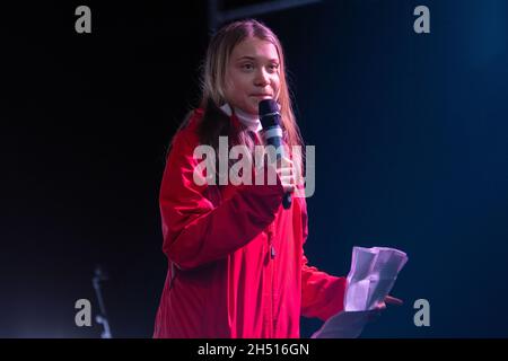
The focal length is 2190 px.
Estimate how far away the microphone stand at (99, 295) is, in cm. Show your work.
Edge pixels: (96, 267), (105, 338)
Physical size: about 19.1 cm
Size in the image = sqrt((105 - 96)^2 + (338 - 267)^2) = 72 px
Distance = focal length * physical size / size in the image = 2190 * 19.1 / 72 = 581.0 cm
